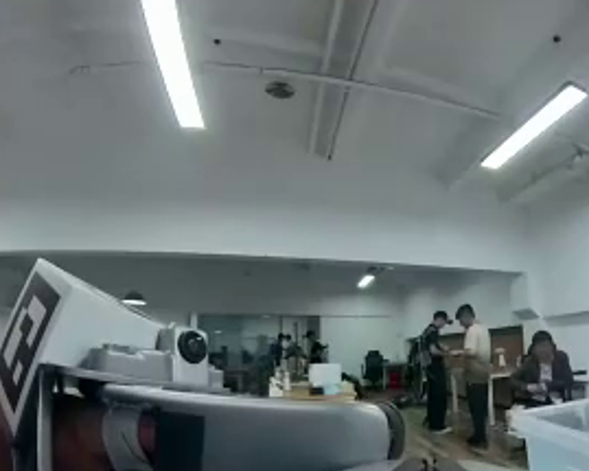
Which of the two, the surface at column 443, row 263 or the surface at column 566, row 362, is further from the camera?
Of the surface at column 443, row 263 and the surface at column 566, row 362, the more remote from the camera is the surface at column 443, row 263.
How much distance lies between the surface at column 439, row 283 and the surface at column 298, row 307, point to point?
The straight-line distance between the surface at column 439, row 283 and the surface at column 298, row 307 is 2.34 m.
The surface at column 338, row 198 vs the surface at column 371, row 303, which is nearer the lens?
Between the surface at column 338, row 198 and the surface at column 371, row 303, the one more in the foreground is the surface at column 338, row 198.
